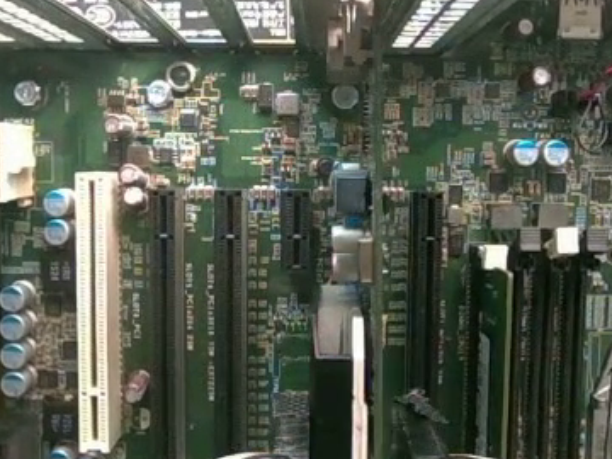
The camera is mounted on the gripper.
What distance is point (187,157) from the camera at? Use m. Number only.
0.212
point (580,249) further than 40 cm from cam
no
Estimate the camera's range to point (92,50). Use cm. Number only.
20.9
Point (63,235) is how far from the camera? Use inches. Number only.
8.2
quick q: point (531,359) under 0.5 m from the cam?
yes
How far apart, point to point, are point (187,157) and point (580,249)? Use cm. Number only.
12.4
